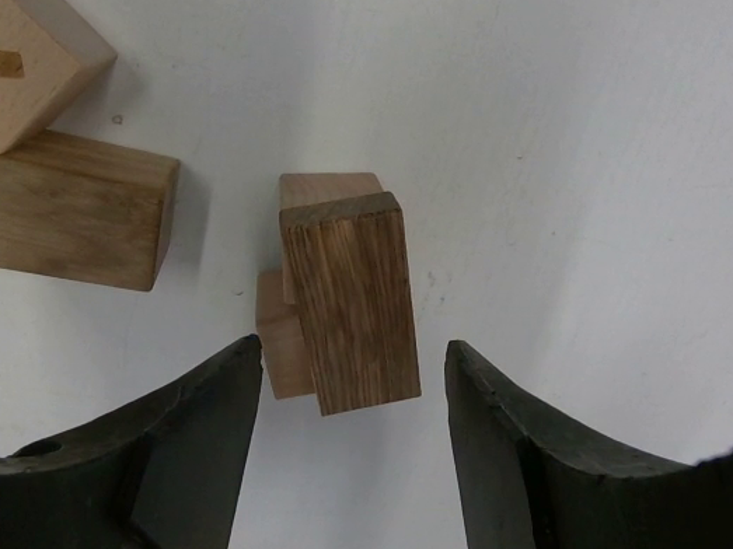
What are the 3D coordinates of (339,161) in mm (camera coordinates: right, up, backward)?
(-8, 34, -169)

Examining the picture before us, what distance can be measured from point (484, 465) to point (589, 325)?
0.139 metres

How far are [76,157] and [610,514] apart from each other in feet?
0.467

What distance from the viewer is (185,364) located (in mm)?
195

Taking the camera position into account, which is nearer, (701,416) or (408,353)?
(408,353)

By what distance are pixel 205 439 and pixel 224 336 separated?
94 mm

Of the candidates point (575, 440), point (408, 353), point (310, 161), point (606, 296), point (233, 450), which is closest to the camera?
point (575, 440)

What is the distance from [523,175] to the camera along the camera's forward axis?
18.0 cm

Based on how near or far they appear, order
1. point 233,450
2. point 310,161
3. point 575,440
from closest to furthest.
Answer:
point 575,440, point 233,450, point 310,161

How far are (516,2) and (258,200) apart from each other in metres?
0.094

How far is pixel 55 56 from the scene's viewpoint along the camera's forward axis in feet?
0.391

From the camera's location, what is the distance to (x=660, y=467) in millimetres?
67

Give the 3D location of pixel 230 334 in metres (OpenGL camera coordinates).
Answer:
(-0.047, -0.021, -0.192)

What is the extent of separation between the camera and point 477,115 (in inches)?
6.63

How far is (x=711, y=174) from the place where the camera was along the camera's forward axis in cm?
19.0

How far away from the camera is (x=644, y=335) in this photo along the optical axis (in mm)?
220

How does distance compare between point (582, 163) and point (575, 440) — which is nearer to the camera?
point (575, 440)

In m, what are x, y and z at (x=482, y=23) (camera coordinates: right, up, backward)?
(0.033, 0.071, -0.156)

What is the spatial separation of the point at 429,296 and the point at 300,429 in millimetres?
75

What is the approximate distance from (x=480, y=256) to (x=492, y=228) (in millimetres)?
11

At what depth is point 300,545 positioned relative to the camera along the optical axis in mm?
249

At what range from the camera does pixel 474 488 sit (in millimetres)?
101

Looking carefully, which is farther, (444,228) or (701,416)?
(701,416)
